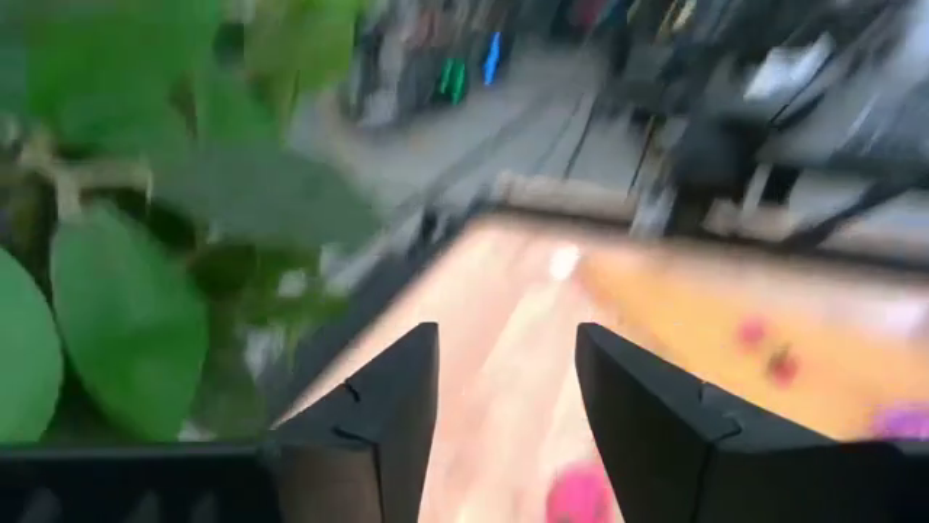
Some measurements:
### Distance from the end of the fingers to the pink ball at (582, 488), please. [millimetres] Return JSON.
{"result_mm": 336}

